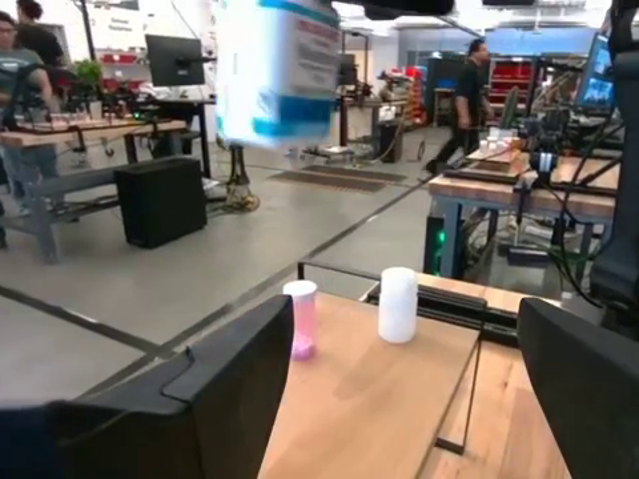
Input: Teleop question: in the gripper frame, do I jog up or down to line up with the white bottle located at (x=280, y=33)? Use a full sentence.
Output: In the gripper's frame, pointing straight at the white bottle located at (x=280, y=33) requires the gripper to move up.
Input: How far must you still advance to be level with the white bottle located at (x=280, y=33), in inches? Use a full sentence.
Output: Along where the gripper points, the separation between its tips and the white bottle located at (x=280, y=33) is 4.2 in.
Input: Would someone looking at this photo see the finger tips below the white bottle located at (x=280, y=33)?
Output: Yes.
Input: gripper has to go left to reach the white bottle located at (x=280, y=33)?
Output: Yes
